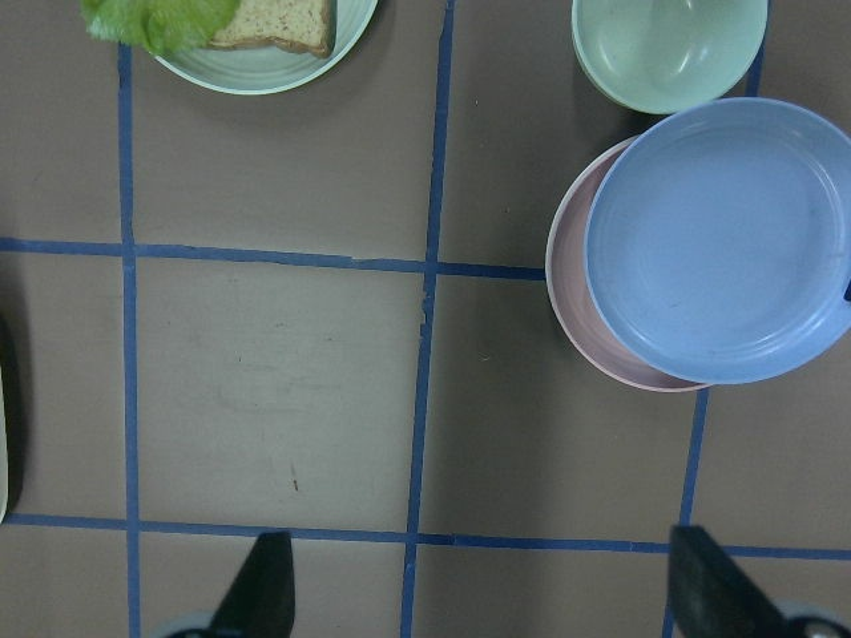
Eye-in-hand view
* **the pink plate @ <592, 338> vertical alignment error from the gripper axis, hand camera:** up by 8 mm
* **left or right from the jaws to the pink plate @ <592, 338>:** right
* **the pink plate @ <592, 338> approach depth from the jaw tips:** 338 mm
